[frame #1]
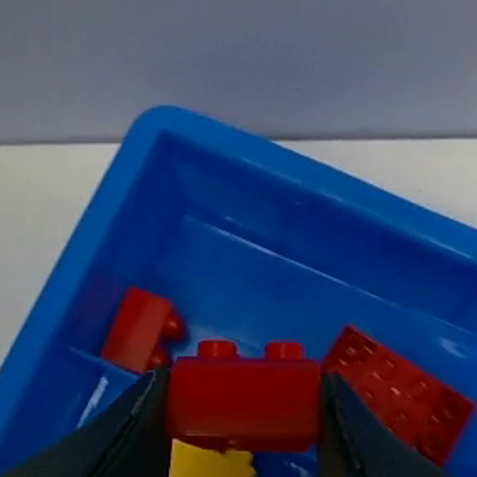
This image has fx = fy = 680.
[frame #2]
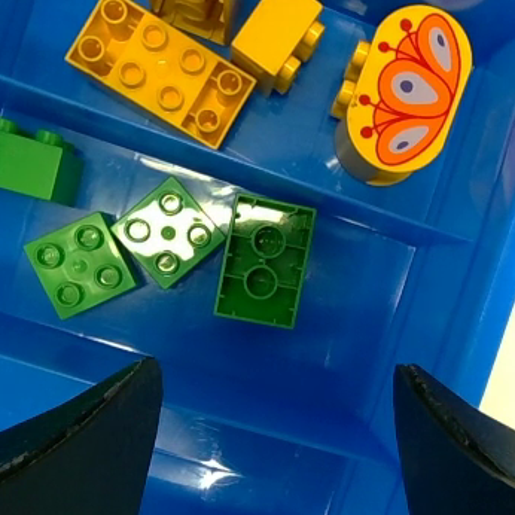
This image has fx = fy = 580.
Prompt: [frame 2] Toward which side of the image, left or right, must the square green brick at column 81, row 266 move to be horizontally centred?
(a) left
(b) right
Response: (b)

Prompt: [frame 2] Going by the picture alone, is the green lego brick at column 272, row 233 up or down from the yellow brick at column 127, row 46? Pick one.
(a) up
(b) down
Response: (b)

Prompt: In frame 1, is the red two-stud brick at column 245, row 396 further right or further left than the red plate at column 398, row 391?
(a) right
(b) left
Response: (b)

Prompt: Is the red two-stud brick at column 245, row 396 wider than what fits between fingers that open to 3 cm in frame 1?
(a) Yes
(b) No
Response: (b)

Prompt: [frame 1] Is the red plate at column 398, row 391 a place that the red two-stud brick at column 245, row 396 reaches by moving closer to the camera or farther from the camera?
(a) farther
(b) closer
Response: (a)

